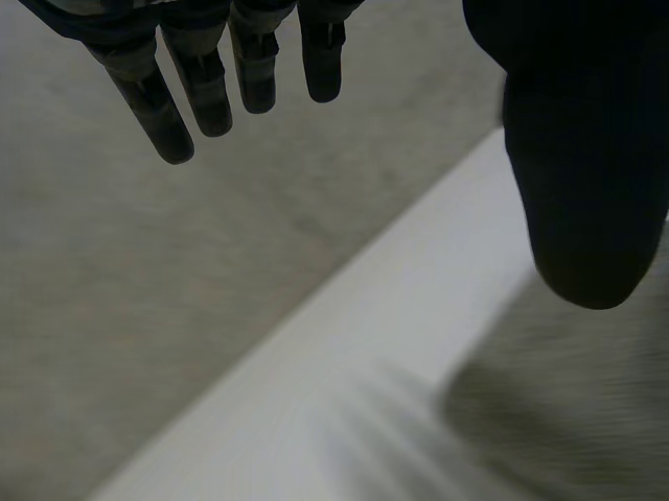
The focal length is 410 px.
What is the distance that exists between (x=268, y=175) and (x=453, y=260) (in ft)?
1.161

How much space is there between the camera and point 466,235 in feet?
1.684

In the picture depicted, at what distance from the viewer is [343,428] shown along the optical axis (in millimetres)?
352

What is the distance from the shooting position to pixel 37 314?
0.580 metres

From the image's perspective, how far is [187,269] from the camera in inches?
25.55

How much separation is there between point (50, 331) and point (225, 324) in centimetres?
24.6

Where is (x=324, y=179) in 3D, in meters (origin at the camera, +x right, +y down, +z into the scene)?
(-0.019, -0.132, 0.722)

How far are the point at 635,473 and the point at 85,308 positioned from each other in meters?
0.655

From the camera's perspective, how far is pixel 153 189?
0.626m

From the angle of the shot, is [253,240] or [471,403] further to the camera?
[253,240]

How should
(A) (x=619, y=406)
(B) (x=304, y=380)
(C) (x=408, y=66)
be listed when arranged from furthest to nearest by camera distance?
(C) (x=408, y=66) → (B) (x=304, y=380) → (A) (x=619, y=406)

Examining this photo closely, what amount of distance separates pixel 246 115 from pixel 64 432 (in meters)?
0.557

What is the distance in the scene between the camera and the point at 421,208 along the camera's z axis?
0.728 m

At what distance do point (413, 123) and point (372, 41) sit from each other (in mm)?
165

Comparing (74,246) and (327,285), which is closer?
(74,246)

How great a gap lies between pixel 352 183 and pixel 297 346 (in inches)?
12.53

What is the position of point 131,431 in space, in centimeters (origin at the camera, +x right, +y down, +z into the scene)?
(-31.6, 27.5, 63.0)

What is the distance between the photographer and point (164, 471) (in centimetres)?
51.7

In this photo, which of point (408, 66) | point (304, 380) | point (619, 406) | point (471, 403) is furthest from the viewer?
point (408, 66)

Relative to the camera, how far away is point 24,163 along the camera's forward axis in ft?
1.860

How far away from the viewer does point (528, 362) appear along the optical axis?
0.283 m

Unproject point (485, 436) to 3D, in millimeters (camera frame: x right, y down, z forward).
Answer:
(94, 115, 255)

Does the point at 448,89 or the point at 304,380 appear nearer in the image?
the point at 304,380
